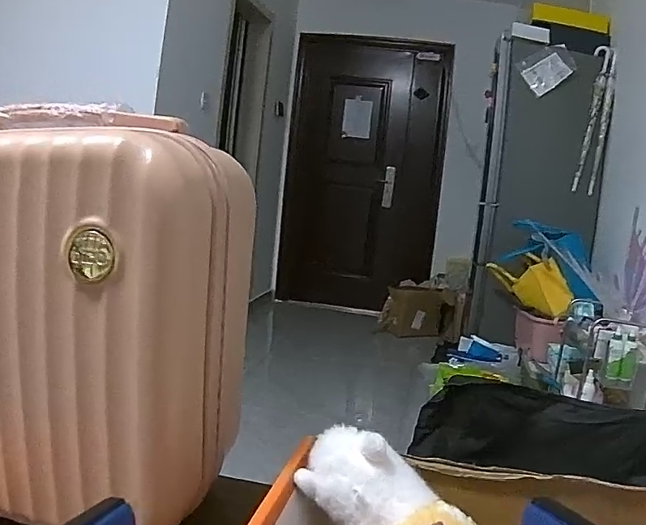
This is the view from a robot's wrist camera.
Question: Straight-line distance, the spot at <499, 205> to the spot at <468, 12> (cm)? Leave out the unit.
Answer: 229

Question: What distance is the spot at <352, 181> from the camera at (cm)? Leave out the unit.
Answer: 465

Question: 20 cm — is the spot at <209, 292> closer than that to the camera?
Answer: no

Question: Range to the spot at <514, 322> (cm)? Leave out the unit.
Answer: 274

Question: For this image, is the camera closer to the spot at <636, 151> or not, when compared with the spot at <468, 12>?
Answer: yes

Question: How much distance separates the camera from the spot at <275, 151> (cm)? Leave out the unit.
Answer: 444

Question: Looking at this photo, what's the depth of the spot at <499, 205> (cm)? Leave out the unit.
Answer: 275

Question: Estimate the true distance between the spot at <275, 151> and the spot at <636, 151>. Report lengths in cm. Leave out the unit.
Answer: 278

